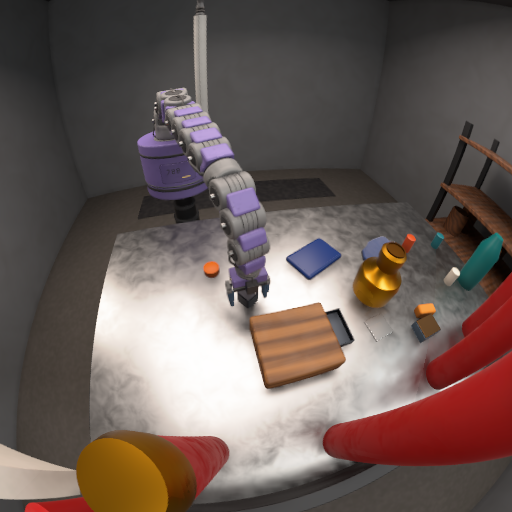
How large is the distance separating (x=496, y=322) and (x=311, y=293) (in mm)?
584

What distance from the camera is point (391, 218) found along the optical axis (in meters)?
1.102

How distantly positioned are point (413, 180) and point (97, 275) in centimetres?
375.6

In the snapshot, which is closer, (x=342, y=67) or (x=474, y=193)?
(x=474, y=193)

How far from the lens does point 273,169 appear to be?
3.199 metres

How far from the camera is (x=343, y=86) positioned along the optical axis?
2407 mm

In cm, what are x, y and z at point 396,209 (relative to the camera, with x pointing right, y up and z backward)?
(83.9, 27.8, -117.5)

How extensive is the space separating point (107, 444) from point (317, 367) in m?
0.508

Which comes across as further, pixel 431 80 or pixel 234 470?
pixel 431 80

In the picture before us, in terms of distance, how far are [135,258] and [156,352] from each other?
1.384 feet

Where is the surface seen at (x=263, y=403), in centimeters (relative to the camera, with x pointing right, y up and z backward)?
(1.9, -37.8, -50.5)

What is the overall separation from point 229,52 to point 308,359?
296.5 centimetres

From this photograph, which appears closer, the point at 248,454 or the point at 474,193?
the point at 248,454

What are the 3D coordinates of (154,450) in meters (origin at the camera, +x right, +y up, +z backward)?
(-0.073, -0.141, -0.112)

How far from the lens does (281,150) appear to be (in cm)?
300.1

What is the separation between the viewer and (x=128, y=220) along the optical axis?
2.290 metres

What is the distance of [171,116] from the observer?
0.538 m

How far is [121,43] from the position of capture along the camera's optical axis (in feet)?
4.736

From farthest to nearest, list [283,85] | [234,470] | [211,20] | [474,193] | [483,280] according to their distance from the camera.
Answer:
1. [283,85]
2. [211,20]
3. [474,193]
4. [483,280]
5. [234,470]

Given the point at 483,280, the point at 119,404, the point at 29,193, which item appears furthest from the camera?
the point at 29,193

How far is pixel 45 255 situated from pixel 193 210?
75.34 inches

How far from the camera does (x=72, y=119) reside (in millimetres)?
1856

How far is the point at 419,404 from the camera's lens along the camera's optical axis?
19.1cm
